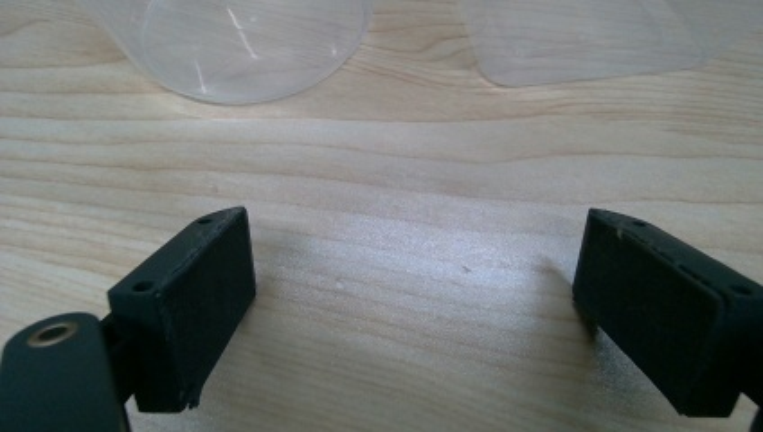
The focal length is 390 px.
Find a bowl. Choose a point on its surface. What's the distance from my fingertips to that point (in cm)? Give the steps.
Where the fingertips would meet: pixel (411, 238), depth ~ 11.2 cm
Bowl: pixel (243, 45), depth ~ 14.1 cm
Forward = object depth - fingertip depth = 14.1 - 11.2 = 2.9 cm
Right of the fingertips ~ -5.9 cm
Down from the fingertips ~ -6.8 cm
Distance = sqrt(forward**2 + right**2 + down**2) = sqrt(2.9**2 + (-5.9)**2 + (-6.8)**2) = 9.5 cm
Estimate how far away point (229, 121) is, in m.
0.126
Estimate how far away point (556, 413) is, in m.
0.088
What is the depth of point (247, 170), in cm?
11.7
